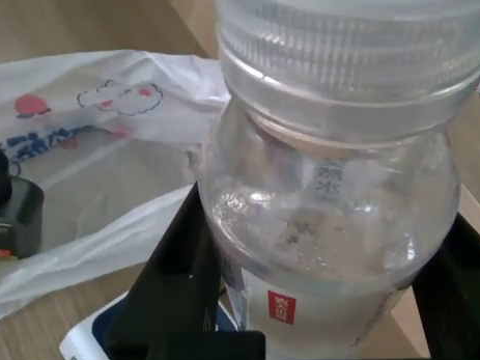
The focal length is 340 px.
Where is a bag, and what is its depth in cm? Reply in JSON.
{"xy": [123, 138], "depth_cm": 39.6}
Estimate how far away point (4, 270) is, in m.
0.26
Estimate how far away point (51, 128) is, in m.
0.35
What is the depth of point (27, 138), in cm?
34.4
